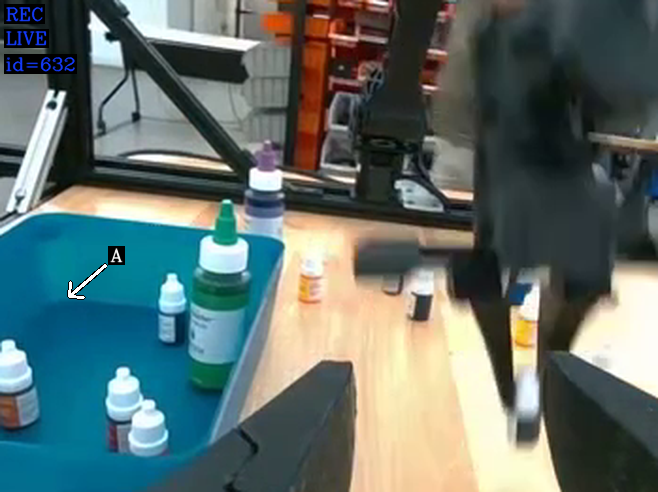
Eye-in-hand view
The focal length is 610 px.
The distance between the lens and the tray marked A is 45.7 cm.
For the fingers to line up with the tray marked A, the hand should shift 25.5 cm to the left.
